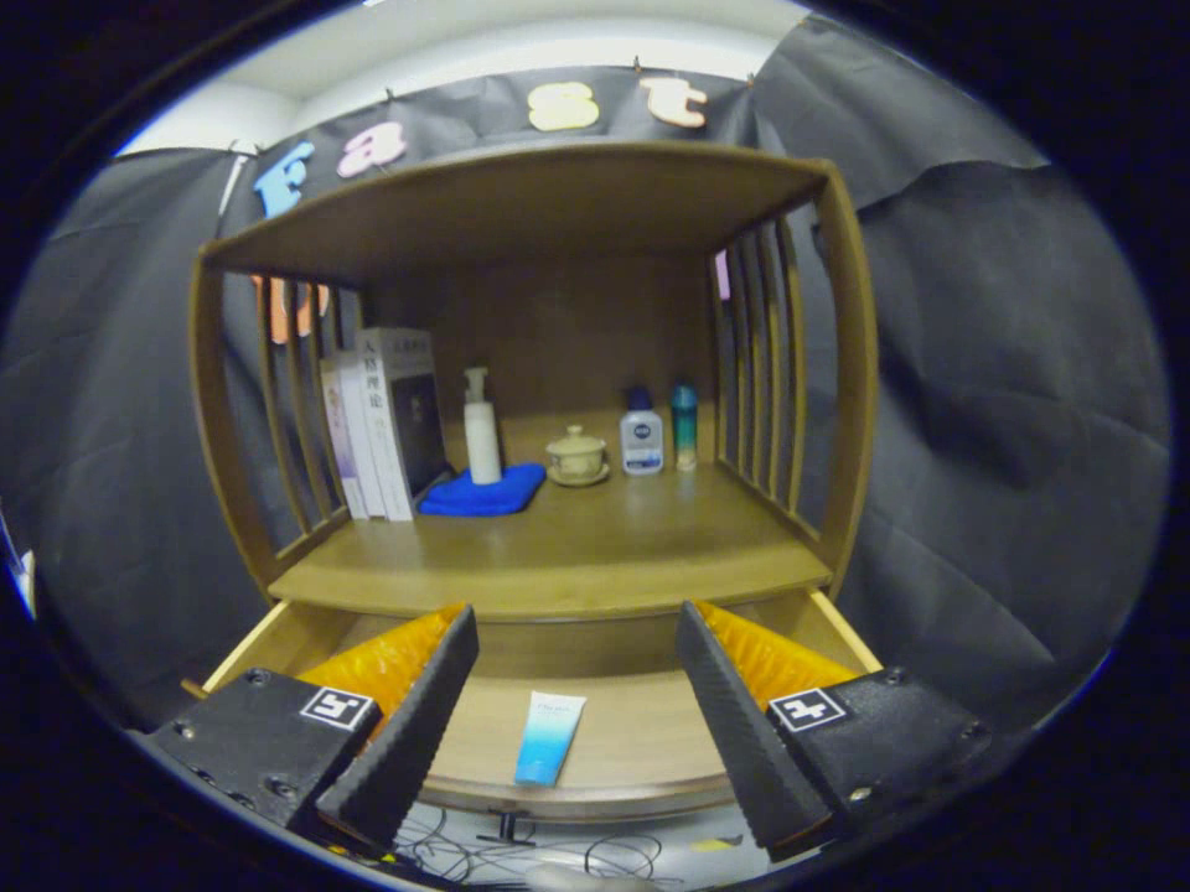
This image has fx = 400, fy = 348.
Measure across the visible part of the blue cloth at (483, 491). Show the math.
Real size ≈ 15.1 cm
Edge pixels: (426, 498), (538, 486)
Size in pixels = √((538 − 426)² + (498 − 486)²) = 113 px
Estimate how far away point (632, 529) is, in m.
0.415
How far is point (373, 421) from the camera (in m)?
0.436
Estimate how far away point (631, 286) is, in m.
0.551
